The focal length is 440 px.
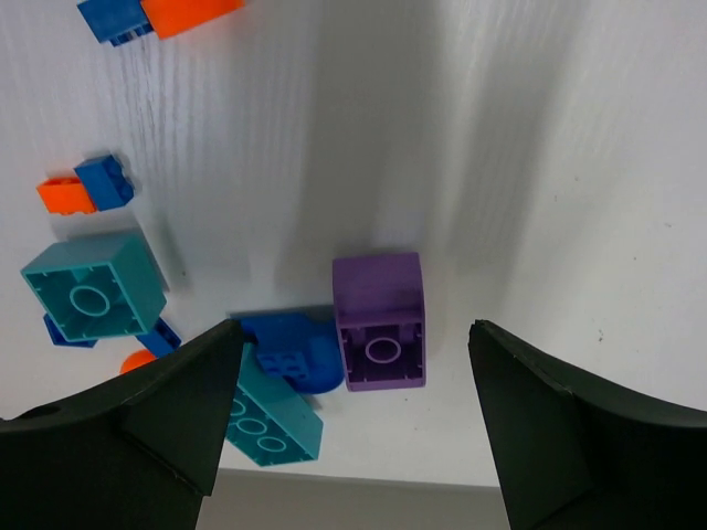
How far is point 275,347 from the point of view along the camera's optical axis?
6.58 inches

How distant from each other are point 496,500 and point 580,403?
22.9 centimetres

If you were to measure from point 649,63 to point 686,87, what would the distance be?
0.050 feet

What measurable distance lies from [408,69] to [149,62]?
75mm

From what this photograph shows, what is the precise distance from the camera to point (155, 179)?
0.145 metres

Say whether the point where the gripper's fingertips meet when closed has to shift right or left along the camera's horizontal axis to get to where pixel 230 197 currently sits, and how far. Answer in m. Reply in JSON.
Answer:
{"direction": "left", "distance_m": 0.042}

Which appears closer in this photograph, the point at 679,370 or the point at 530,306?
the point at 530,306

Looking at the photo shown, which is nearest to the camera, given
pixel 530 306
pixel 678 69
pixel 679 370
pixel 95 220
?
pixel 678 69

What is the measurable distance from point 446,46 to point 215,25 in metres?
0.065

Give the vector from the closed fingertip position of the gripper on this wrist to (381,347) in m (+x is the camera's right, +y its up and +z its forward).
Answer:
(0.010, -0.008, 0.016)

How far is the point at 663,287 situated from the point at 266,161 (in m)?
0.160

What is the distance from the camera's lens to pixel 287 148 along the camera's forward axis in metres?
0.139

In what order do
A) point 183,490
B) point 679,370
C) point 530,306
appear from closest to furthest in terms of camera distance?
point 183,490 → point 530,306 → point 679,370

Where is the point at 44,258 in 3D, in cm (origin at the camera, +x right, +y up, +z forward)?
(-10.5, 0.4, 14.3)

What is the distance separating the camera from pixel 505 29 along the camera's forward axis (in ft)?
0.394

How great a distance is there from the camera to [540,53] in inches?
4.86

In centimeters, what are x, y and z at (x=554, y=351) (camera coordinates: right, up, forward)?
(8.5, -3.6, 19.1)

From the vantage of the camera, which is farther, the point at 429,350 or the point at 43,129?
the point at 429,350

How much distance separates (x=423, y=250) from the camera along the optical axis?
16.1cm

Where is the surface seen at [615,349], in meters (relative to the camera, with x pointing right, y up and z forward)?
(0.112, -0.035, 0.191)

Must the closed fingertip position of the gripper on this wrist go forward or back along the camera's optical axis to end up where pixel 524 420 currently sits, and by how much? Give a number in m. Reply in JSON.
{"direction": "back", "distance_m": 0.048}

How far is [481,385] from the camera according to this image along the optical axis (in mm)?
137

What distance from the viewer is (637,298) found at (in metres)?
0.174

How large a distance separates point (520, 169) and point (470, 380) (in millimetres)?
103

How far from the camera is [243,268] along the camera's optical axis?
0.542 ft

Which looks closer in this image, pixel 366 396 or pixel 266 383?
pixel 266 383

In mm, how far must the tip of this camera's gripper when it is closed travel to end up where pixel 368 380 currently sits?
29
